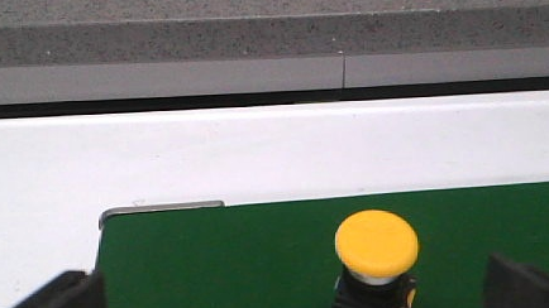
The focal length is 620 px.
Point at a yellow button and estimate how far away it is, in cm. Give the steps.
Location: (376, 242)
Endpoints: (335, 243), (418, 243)
Span in the image = 418 - 335 = 83 px
Actual span ≈ 3.8 cm
Depth = focal length × actual span / span in the image = 620 × 3.8 / 83 = 28.4 cm
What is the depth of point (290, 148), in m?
0.540
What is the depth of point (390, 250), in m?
0.283
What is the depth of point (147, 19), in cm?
51.6
